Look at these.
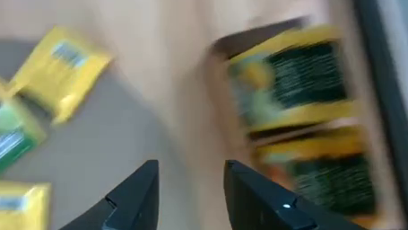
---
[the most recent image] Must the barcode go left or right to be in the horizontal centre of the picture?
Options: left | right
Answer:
right
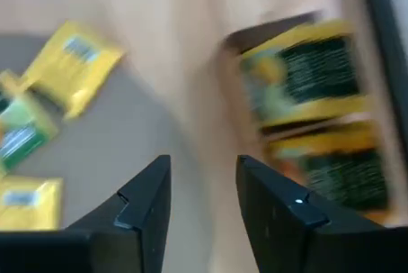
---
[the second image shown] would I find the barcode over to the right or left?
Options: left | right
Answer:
left
